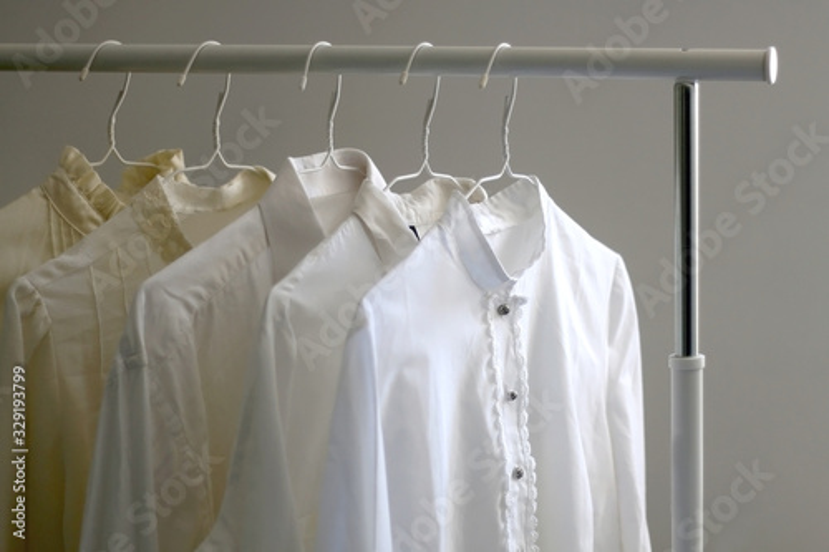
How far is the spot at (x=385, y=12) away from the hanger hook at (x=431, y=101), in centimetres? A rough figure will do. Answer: 63 centimetres
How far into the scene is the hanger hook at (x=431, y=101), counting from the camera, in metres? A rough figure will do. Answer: 1.50 metres
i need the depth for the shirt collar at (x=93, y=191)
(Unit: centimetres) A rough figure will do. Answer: 161 centimetres
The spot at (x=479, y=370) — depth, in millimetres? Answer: 1495 millimetres
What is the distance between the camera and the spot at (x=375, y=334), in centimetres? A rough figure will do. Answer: 144 centimetres
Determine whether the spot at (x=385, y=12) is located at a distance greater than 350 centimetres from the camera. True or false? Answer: false
